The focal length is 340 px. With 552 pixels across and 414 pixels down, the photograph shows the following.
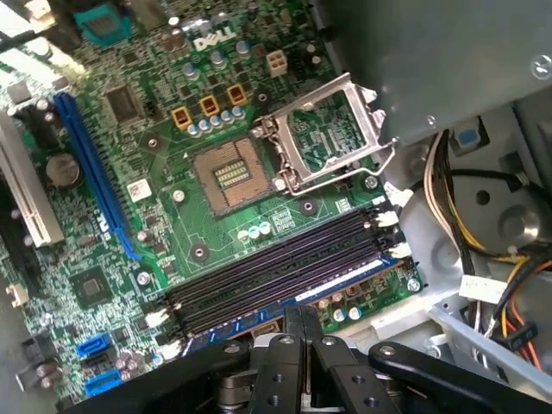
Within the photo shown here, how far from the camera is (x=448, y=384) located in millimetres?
89

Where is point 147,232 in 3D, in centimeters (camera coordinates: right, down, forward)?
(-8.1, 1.3, 21.2)

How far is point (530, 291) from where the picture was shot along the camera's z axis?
0.193 meters

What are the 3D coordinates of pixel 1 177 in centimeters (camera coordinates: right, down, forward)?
(-16.8, -2.1, 20.6)

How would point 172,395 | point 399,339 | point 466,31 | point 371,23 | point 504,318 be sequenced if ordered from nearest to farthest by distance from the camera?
point 172,395
point 466,31
point 371,23
point 504,318
point 399,339

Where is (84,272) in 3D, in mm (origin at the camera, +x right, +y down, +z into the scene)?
(-121, 39, 213)

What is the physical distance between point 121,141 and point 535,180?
0.277 m

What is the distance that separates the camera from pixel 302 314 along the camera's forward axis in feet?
0.489

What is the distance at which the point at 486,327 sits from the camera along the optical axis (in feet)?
0.712

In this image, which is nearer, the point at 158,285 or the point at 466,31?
the point at 466,31

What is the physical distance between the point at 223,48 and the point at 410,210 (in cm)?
16.1

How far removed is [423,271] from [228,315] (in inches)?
5.25

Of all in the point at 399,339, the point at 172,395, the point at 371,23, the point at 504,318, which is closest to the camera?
the point at 172,395

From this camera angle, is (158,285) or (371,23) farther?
(158,285)

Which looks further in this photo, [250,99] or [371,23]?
[250,99]

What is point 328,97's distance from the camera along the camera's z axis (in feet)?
0.709

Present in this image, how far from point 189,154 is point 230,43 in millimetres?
75

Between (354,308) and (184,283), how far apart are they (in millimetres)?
107

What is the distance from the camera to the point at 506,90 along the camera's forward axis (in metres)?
0.105

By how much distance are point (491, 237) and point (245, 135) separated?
180 mm

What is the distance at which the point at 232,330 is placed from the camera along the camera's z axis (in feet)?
0.630

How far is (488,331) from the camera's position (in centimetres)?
18.7

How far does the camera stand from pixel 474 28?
0.353ft
